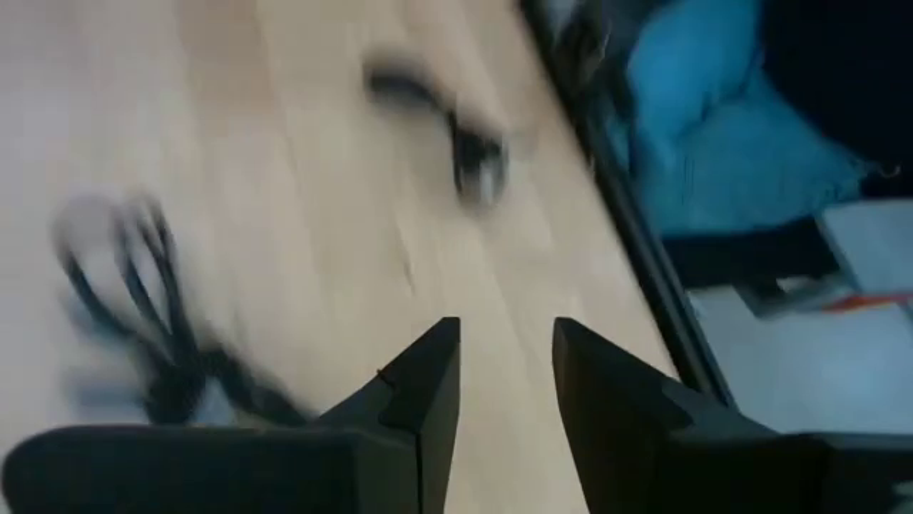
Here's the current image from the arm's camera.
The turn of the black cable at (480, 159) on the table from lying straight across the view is 53 deg.
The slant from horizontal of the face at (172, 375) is 6 deg.
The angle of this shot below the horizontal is 62 deg.
